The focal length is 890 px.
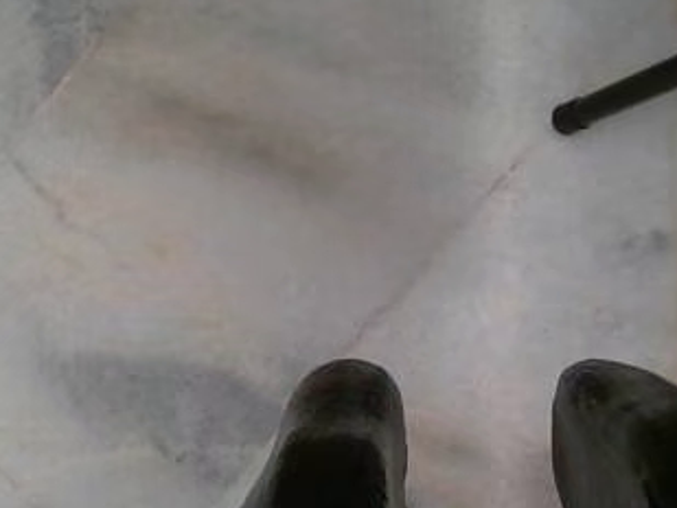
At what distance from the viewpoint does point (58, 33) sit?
0.748 meters

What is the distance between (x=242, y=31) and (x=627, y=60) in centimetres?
30.2

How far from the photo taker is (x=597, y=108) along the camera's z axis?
63.4 centimetres

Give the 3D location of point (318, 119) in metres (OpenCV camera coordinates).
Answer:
(-0.014, -0.103, 0.704)

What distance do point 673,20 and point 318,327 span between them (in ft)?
1.179

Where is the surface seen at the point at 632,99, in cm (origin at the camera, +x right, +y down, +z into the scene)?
(20.2, -10.5, 60.8)

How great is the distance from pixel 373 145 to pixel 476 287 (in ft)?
0.448

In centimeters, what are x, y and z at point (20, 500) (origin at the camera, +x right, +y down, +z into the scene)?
(-24.4, 19.0, 67.8)

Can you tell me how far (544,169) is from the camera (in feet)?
2.208

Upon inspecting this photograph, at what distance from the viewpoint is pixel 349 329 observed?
67.0 cm

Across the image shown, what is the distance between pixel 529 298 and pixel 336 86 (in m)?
0.224

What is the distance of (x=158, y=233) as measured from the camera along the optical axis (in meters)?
0.704

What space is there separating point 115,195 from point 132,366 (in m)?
0.136

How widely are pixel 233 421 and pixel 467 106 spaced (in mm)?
301

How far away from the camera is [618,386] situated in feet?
0.300

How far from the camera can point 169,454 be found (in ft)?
2.196

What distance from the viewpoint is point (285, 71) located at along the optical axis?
715mm

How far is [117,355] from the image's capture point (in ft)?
2.262
